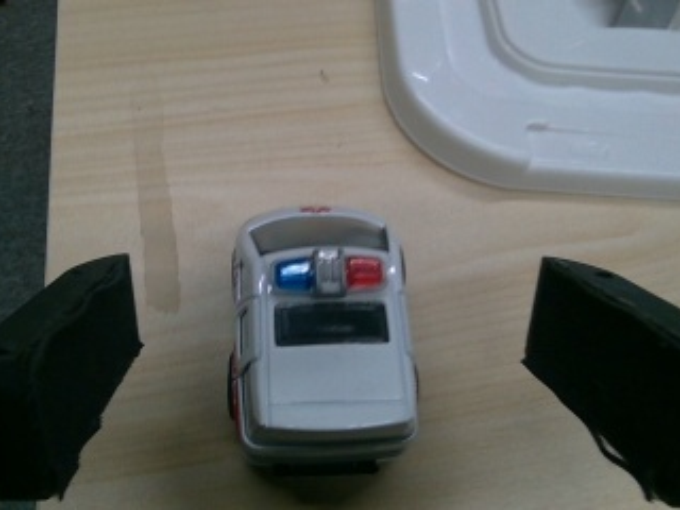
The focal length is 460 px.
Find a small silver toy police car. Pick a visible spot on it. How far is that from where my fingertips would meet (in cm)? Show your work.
Where the fingertips would meet: pixel (332, 281), depth: about 11.2 cm
Small silver toy police car: pixel (324, 341), depth: about 8.5 cm
Ahead = object depth - fingertip depth = 8.5 - 11.2 = -2.7 cm
Right of the fingertips: about -0.4 cm
Down from the fingertips: about 0.9 cm
Straight-line distance = sqrt(ahead^2 + right^2 + down^2) = sqrt((-2.7)^2 + (-0.4)^2 + 0.9^2) = 2.9 cm
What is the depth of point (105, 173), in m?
0.142
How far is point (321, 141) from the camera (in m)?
0.149
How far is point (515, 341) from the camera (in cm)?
12.4
